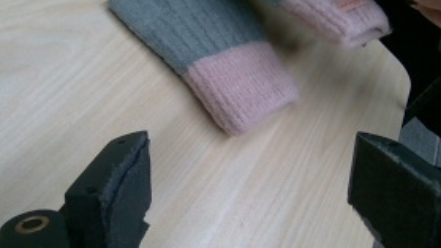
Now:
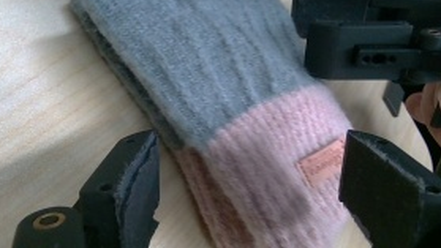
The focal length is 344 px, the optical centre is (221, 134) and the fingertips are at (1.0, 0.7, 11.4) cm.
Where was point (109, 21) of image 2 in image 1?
[133, 23]
